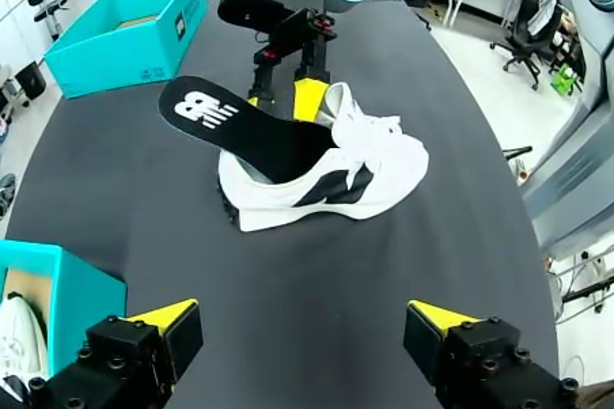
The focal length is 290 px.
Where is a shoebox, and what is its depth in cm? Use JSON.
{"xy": [131, 40], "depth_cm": 39.7}
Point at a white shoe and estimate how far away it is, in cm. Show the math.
Pixel: (378, 163)
Edge pixels: (237, 221), (398, 124)
Apparent span = sqrt((398 - 237)^2 + (221 - 124)^2) = 188 px
Real span: about 24.5 cm
Depth = focal length * real span / apparent span = 290 * 24.5 / 188 = 37.8 cm
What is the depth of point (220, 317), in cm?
30.9
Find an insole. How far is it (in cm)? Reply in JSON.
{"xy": [281, 148], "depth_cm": 29.3}
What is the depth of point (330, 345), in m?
0.303
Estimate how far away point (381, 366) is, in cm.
29.3
